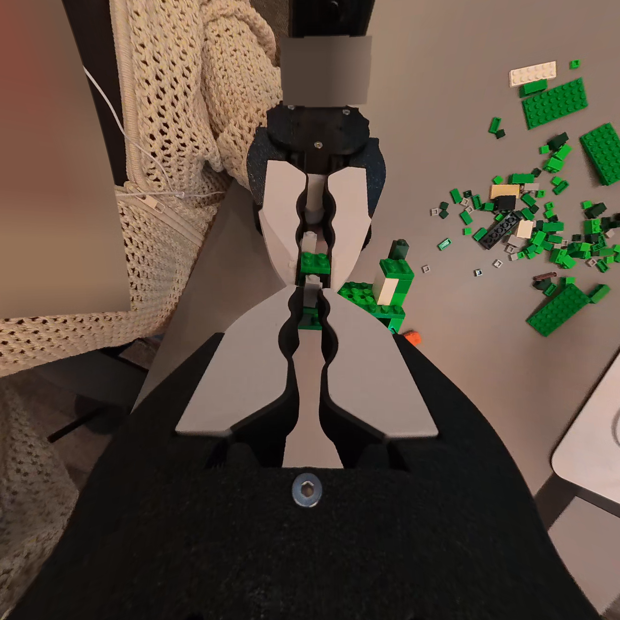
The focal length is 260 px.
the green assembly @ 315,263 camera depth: 5.7 inches
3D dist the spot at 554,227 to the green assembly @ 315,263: 13.4 inches
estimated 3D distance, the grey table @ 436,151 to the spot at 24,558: 22.1 inches
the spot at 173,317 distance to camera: 13.7 inches
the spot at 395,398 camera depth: 2.8 inches
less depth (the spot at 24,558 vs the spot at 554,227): The spot at 24,558
